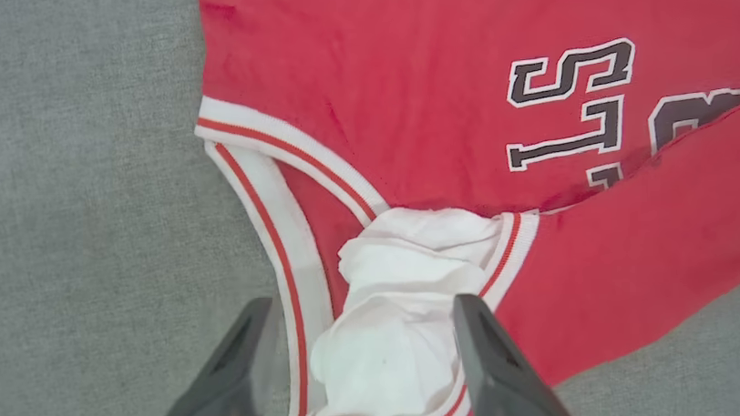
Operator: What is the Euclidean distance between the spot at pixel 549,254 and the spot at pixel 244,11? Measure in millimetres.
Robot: ~173 millimeters
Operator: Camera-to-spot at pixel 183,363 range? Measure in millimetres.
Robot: About 195 millimeters.
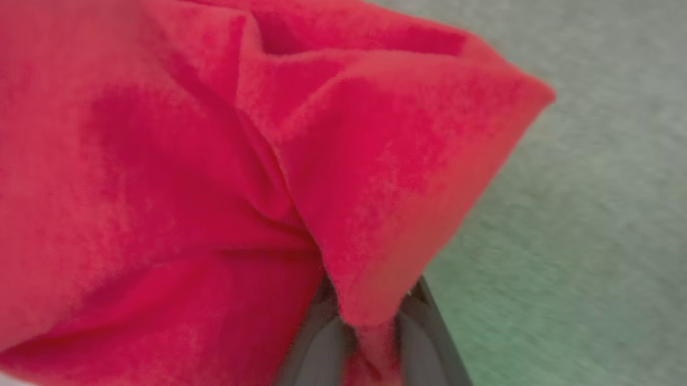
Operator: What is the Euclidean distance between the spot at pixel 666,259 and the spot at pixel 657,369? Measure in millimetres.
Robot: ~36 millimeters
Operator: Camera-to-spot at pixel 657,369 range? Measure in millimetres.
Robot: About 108 millimeters.
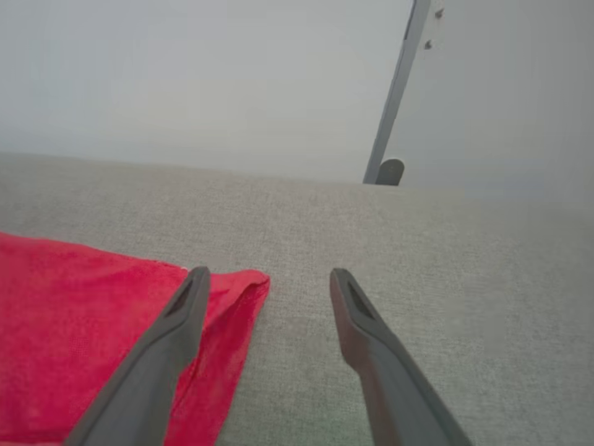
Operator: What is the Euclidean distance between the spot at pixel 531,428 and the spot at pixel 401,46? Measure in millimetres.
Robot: ~431 millimeters
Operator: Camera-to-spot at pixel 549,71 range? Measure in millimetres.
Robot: About 522 millimeters.
